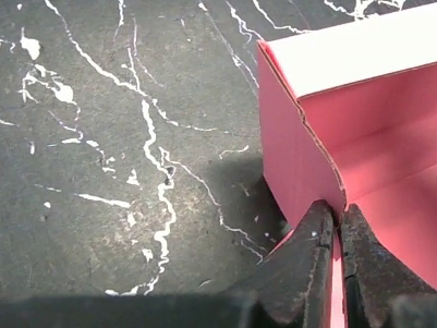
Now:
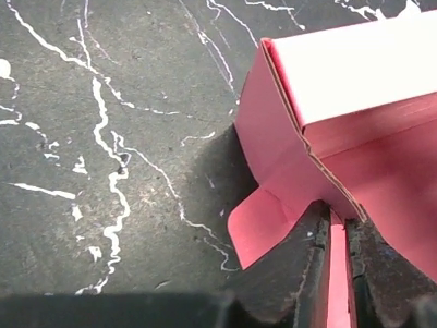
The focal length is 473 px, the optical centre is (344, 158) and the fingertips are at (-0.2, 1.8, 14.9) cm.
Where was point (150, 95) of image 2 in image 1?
[192, 114]
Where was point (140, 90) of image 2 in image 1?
[182, 110]
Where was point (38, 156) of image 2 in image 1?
[98, 170]
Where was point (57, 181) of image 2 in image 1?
[114, 192]
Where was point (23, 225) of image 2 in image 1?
[86, 230]
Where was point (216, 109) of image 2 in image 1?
[249, 125]
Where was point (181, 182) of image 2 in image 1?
[220, 191]
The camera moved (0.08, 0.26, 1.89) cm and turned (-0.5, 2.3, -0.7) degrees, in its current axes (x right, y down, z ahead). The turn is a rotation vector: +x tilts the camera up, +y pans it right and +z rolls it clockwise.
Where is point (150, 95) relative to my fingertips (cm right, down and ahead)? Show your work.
Match in image 1: (192, 114)
Lens distortion: small
Without the rotation = (192, 114) rotated by (0.5, -2.3, 0.7) degrees = (171, 107)
Parallax in x = 171 − 150 = 21 px
Pixels from centre = 171 − 344 = -173 px
Depth = (focal length × move right − pixels from centre × move ahead) / parallax = (473 × 0.08 − (-173) × 1.89) / 21 = (37.84 − (-326.97)) / 21 = 364.81 / 21 = 17.4 cm
Right of the camera = (x − centre x) × depth / focal length = (150 − 344) × 17.4 / 473 = -7.1 cm
Down from the camera = (y − centre y) × depth / focal length = (95 − 158) × 17.4 / 473 = -2.3 cm
From the fingertips = (right, down, depth) − fingertips = (-7.1, -2.3, 17.4) − (-0.2, 1.8, 14.9) = (-6.9, -4.1, 2.5) cm
Between the fingers? no
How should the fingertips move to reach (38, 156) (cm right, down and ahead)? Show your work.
Match in image 1: (98, 170)
Lens distortion: small
Without the rotation = (98, 170) rotated by (0.5, -2.3, 0.7) degrees = (73, 163)
Parallax in x = 73 − 38 = 35 px
Pixels from centre = 73 − 344 = -271 px
Depth = (focal length × move right − pixels from centre × move ahead) / parallax = (473 × 0.08 − (-271) × 1.89) / 35 = (37.84 − (-512.19)) / 35 = 550.03 / 35 = 15.7 cm
Right of the camera = (x − centre x) × depth / focal length = (38 − 344) × 15.7 / 473 = -10.2 cm
Down from the camera = (y − centre y) × depth / focal length = (156 − 158) × 15.7 / 473 = -0.1 cm
From the fingertips = (right, down, depth) − fingertips = (-10.2, -0.1, 15.7) − (-0.2, 1.8, 14.9) = (-10.0, -1.9, 0.8) cm
Between the fingers? no
